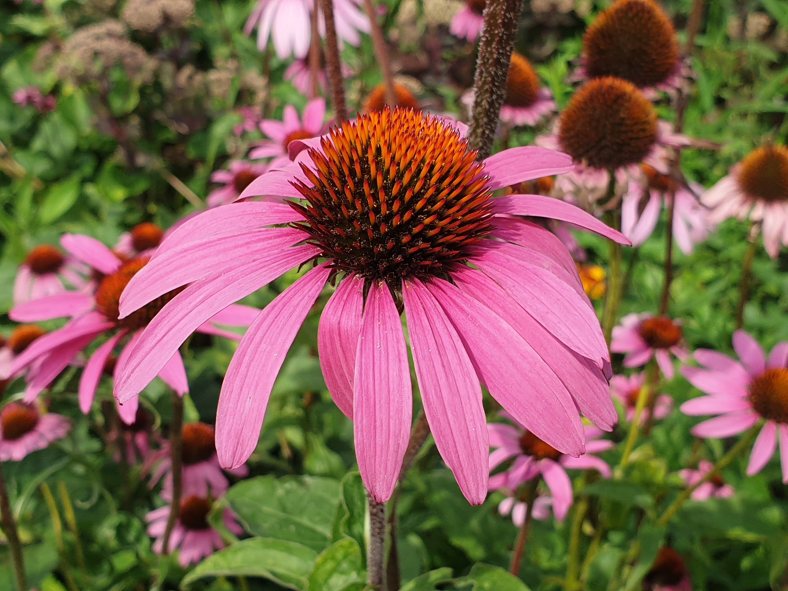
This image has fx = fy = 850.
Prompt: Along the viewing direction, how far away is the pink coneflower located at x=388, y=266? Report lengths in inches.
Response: Somewhere near 6.3 in.

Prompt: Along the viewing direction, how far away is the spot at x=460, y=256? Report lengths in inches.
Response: Somewhere near 6.4 in.

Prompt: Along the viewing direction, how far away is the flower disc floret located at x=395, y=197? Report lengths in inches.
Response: Somewhere near 6.5 in.

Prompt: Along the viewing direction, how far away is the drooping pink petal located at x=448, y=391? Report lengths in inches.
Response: Somewhere near 5.6 in.

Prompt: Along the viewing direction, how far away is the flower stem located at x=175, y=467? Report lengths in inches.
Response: Somewhere near 9.2 in.

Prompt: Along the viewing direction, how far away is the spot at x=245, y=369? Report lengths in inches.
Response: Somewhere near 5.7 in.

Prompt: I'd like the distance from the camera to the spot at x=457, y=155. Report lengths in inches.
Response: Depth: 6.5 in.

